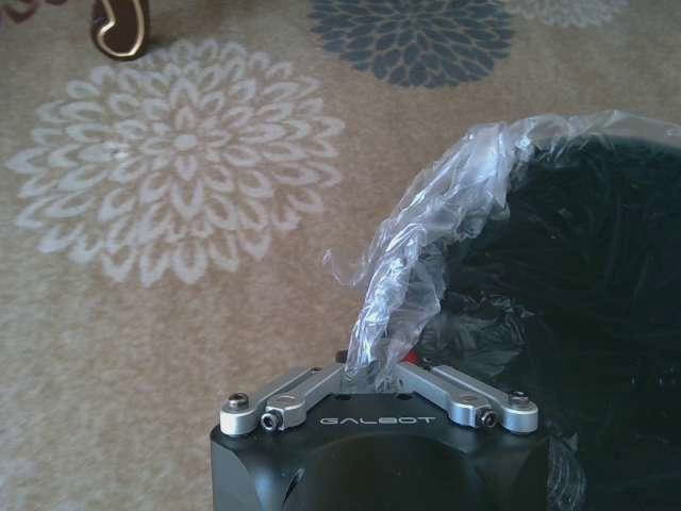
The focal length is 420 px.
What distance separates pixel (x=125, y=331) from pixel (x=232, y=252), in cm? A rough figure will do. Answer: 15 cm
Pixel (x=499, y=72) and pixel (x=299, y=180): which is further from the camera? Answer: pixel (x=499, y=72)
From this vantage point, how far off is pixel (x=232, y=252), in cm? A rough figure will do. Answer: 52 cm
